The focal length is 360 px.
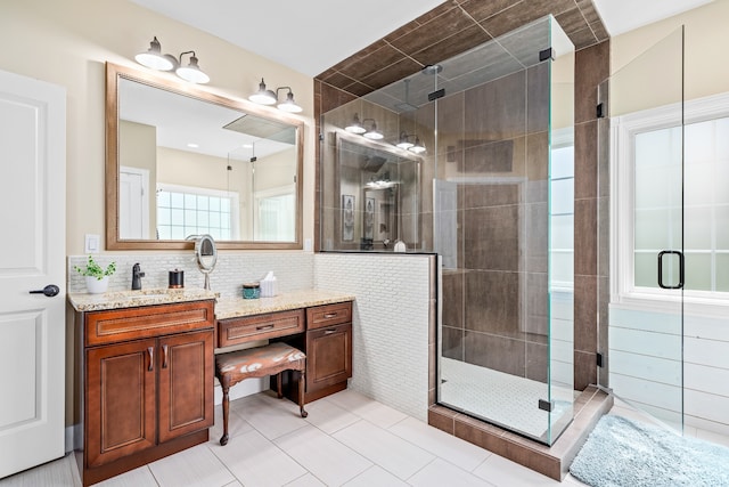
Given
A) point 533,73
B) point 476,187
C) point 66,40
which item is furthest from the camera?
point 476,187

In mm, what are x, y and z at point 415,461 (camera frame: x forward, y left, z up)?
(1980, -282, -1212)

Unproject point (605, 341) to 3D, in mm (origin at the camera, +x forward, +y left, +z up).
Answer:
(2660, -1802, -733)

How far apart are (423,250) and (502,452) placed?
1434 mm

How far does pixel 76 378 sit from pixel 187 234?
3.51 ft

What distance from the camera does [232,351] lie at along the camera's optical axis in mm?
2533

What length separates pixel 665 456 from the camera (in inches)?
77.2

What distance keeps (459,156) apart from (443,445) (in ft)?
7.29

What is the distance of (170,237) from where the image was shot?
8.20 feet

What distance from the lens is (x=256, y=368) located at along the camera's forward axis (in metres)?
2.24

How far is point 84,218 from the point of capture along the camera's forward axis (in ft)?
7.08

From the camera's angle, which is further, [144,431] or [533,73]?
[533,73]

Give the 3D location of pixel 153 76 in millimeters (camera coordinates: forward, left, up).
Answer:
(2396, 1424, 1121)

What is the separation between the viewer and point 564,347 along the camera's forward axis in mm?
2705

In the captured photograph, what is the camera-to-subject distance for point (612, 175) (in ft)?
8.59

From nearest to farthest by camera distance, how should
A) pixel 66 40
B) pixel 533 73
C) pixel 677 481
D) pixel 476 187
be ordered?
1. pixel 677 481
2. pixel 66 40
3. pixel 533 73
4. pixel 476 187

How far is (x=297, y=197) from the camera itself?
3232 mm

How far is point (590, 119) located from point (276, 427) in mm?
3184

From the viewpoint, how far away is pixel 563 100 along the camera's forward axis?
2551mm

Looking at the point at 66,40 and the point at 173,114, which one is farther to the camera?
the point at 173,114

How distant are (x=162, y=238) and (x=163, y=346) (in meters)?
0.86

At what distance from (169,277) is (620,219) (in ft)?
10.5

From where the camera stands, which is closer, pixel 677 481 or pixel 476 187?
pixel 677 481
